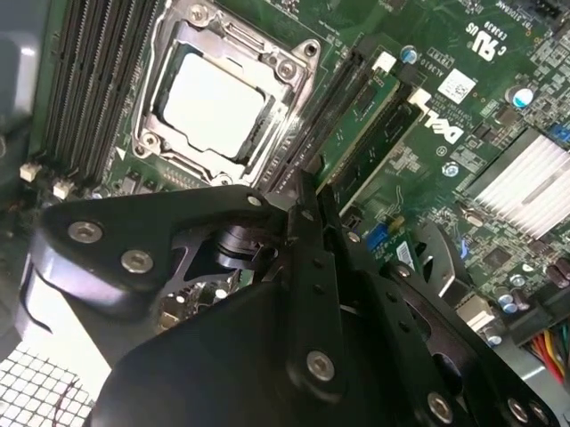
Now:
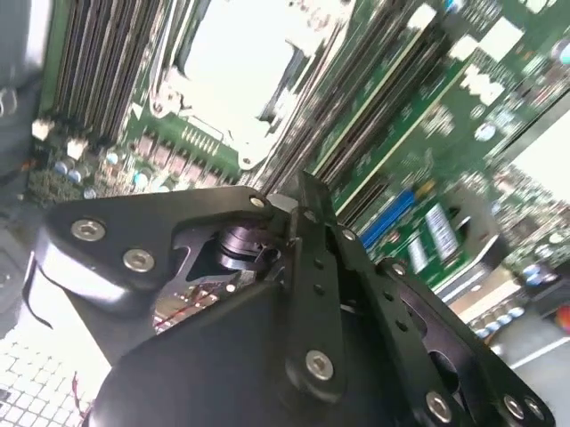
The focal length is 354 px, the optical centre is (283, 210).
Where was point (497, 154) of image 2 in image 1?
[463, 189]
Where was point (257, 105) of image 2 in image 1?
[233, 147]
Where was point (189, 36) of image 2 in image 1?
[166, 86]
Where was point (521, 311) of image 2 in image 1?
[499, 339]
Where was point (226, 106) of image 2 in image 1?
[204, 149]
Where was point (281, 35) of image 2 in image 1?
[251, 85]
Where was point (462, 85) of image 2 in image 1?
[426, 126]
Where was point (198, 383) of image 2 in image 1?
on the gripper
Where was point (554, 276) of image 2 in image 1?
[527, 305]
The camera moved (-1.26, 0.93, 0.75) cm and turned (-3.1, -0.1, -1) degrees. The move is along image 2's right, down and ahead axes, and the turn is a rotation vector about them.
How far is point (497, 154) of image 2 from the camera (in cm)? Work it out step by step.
Same point in image 1: (463, 189)
Lens distortion: small
Without the rotation = (463, 189) rotated by (3.1, 0.1, 1) degrees = (465, 173)
Disparity in x = 465 - 497 = -32 px
Pixels from centre = 465 - 283 = 182 px
Depth = (focal length * move right - pixels from centre * move ahead) / disparity = (354 * (-1.26) - 182 * 0.75) / (-32) = (-446.04 - 136.5) / (-32) = -582.54 / (-32) = 18.2 cm
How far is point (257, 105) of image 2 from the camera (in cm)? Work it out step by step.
Same point in image 1: (233, 147)
Lens distortion: small
Without the rotation = (233, 147) rotated by (3.1, 0.1, 1) degrees = (234, 126)
Disparity in x = 234 - 257 = -23 px
Pixels from centre = 234 - 283 = -49 px
Depth = (focal length * move right - pixels from centre * move ahead) / disparity = (354 * (-1.26) - (-49) * 0.75) / (-23) = (-446.04 - (-36.75)) / (-23) = -409.29 / (-23) = 17.8 cm
